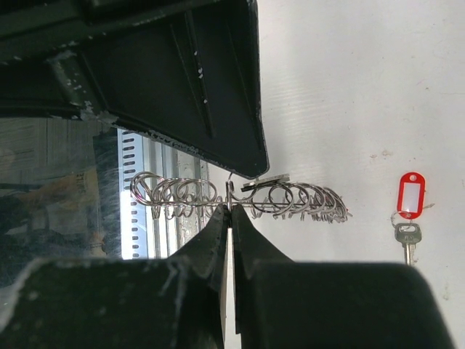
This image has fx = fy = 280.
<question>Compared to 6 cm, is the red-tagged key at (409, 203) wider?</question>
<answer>no</answer>
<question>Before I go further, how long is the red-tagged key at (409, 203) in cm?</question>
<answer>4.9</answer>
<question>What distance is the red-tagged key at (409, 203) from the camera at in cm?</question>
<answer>29.2</answer>
